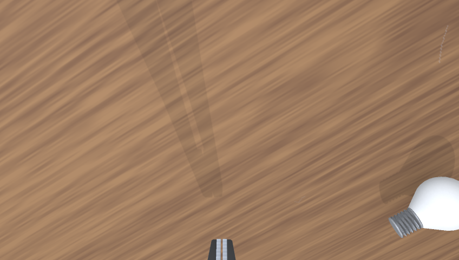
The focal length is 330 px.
How much further along its pointing direction must the tool tip go to reach the level of pixel <108, 253> (centimetres)? Return JSON. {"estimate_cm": 1.7}
Align with the bulb: left or right? Return JSON. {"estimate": "right"}
Pixel <330, 132>: left or right of the hand? Return JSON. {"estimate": "right"}
Can you confirm pixel <108, 253> lies to the right of the end effector? Return JSON. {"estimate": false}
The gripper needs to line up with pixel <412, 107>; what side-to-side move does that take (centimetres)? Return JSON. Use signs: + is right. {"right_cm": 9.8}
